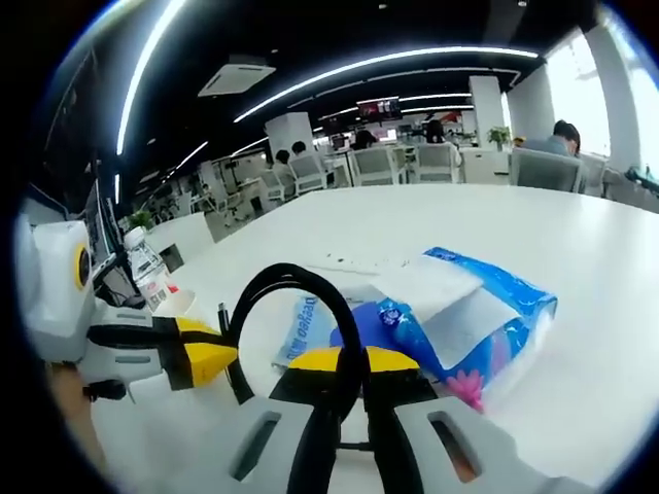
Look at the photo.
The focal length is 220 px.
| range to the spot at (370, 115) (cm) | 345 |
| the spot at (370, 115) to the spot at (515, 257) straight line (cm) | 406 |
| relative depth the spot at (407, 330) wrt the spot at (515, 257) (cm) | -11 |
